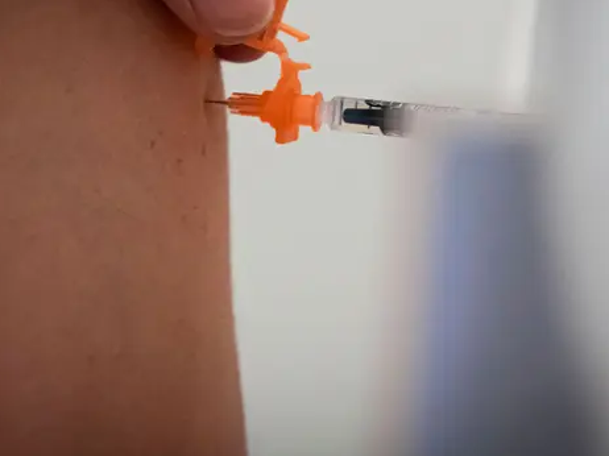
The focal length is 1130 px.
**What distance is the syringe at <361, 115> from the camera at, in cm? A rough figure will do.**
About 21 centimeters.

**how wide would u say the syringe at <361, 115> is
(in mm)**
About 6 millimeters.

